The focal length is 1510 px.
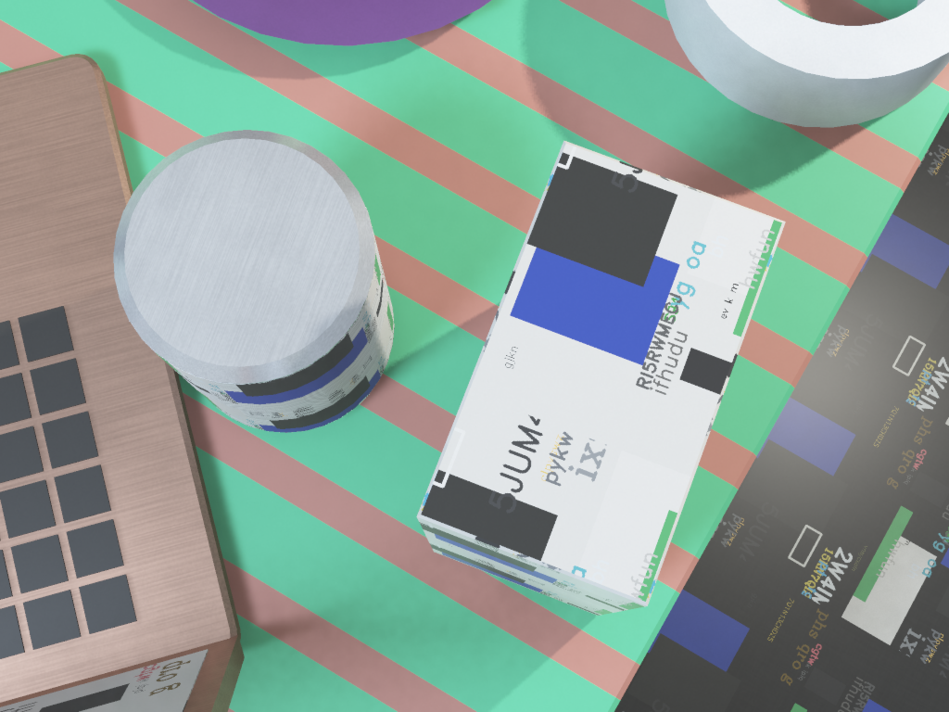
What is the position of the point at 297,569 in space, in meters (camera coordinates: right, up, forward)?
(-0.061, -0.073, 0.515)

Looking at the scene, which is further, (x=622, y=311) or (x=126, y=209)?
(x=126, y=209)

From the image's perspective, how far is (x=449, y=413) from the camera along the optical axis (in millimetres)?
525

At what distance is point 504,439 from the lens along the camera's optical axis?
370 mm

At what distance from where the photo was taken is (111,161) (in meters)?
0.530

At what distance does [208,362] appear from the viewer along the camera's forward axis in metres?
0.417

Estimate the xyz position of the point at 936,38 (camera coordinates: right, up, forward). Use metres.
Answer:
(0.153, 0.105, 0.500)

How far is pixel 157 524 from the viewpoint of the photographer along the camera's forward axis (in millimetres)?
506

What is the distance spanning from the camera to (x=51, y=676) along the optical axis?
1.631ft

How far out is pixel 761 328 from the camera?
531 mm

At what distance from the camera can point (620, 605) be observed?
40.5cm

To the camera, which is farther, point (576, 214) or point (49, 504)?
point (49, 504)

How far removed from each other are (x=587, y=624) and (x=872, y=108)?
0.206 metres

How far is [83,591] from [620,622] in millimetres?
180

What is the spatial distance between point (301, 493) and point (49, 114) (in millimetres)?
161

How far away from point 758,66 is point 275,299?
0.194 metres

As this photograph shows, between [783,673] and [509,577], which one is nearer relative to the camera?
[509,577]
